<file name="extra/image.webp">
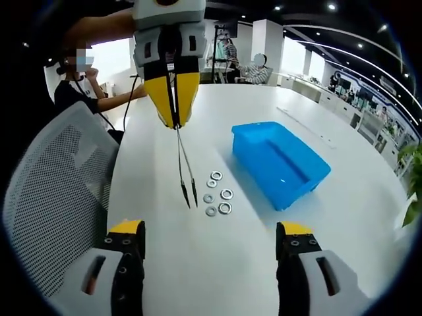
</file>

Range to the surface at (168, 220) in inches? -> 6.5 inches
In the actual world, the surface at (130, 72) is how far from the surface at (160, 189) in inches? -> 178.6 inches
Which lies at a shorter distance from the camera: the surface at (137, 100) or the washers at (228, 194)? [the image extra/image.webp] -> the washers at (228, 194)
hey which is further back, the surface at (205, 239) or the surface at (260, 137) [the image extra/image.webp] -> the surface at (260, 137)
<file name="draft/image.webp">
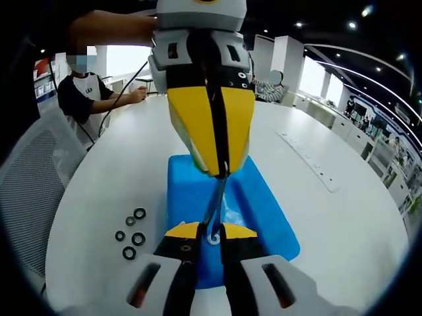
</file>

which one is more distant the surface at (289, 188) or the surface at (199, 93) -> the surface at (289, 188)
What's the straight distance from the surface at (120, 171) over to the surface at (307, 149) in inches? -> 19.9 inches
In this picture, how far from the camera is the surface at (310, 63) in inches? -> 124.2 inches
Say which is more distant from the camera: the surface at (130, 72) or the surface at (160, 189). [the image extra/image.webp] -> the surface at (130, 72)
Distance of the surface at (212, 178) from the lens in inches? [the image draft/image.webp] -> 8.9 inches
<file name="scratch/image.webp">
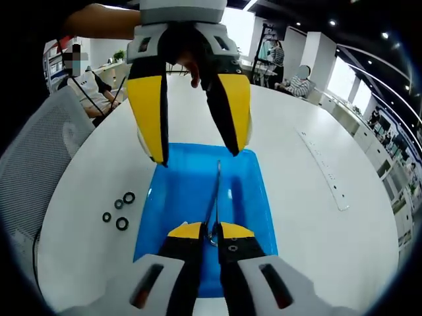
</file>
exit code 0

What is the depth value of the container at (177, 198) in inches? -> 7.0 inches
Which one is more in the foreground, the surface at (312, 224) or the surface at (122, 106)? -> the surface at (312, 224)
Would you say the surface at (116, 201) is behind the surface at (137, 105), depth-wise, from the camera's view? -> yes
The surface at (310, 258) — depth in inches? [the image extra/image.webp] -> 2.6 inches
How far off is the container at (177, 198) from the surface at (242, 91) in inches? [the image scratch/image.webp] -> 6.0 inches
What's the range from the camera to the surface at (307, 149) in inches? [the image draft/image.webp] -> 14.6 inches
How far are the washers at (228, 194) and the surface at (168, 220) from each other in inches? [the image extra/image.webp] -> 3.7 inches
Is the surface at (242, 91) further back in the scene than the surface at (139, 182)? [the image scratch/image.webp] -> no
